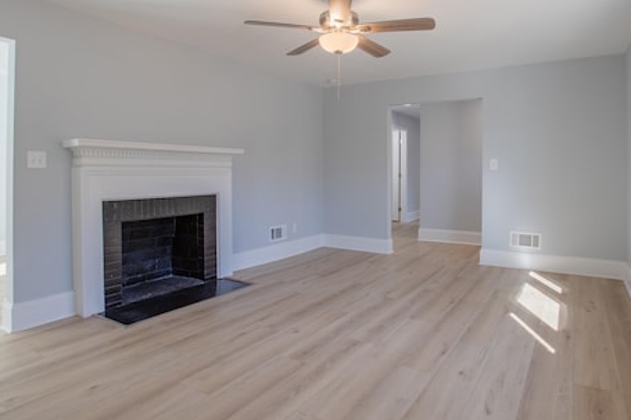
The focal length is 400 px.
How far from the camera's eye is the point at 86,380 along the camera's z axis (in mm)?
2312

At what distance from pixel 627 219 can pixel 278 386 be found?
4081 mm

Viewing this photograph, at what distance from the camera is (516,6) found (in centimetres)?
291

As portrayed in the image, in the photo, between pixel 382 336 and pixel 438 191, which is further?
pixel 438 191

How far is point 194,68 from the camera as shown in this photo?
4.08 metres

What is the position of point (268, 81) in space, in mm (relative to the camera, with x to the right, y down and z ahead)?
(-597, -1643, 4979)

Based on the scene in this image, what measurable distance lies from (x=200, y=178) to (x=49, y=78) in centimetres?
151

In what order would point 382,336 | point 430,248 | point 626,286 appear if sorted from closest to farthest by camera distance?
point 382,336, point 626,286, point 430,248

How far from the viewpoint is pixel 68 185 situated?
10.5ft

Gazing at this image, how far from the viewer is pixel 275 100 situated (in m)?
5.12

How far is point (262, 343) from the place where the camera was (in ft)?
9.08

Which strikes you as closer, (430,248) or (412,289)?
(412,289)

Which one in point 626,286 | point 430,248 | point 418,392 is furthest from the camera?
point 430,248

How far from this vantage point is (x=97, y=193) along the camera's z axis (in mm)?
3226

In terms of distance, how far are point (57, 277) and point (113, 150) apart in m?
1.06

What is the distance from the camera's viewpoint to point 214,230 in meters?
4.24

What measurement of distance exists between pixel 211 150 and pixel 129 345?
197 centimetres

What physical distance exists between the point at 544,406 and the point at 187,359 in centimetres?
195

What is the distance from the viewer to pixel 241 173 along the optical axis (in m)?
4.76

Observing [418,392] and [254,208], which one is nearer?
[418,392]

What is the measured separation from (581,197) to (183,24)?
4.47 metres

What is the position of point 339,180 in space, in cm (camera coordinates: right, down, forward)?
(35, -45, 594)

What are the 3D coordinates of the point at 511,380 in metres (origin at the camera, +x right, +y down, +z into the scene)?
(1.06, 0.92, 2.27)
